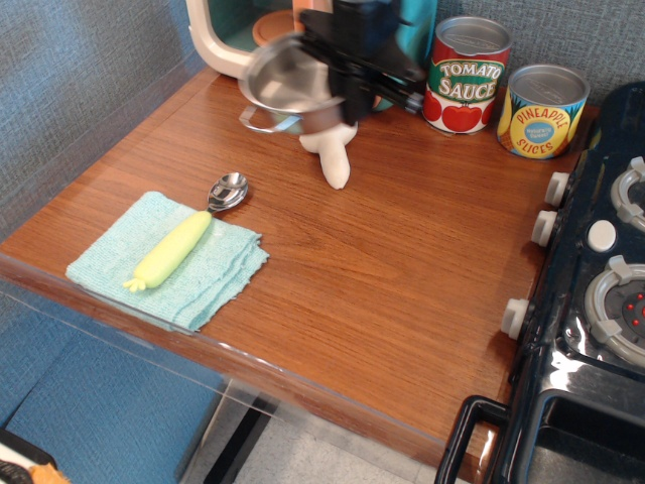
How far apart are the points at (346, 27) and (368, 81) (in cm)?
3.8
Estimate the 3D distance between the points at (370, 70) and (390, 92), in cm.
2.0
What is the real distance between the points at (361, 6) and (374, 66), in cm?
4.4
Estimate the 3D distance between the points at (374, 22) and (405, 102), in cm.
5.5
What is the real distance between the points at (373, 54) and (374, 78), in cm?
1.6
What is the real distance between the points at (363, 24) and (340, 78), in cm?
5.5
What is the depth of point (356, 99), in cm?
42.7
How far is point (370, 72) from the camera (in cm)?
41.1
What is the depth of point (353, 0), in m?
0.363
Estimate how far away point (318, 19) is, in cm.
42.6
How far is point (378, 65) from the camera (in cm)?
39.7
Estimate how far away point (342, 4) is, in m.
0.366
